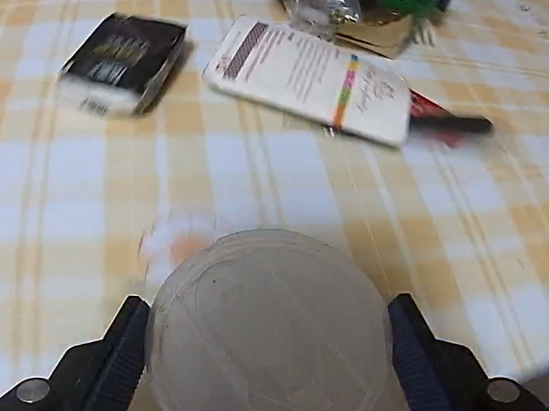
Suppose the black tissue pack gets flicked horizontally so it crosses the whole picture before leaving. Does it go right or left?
Right

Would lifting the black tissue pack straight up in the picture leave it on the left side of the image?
Yes

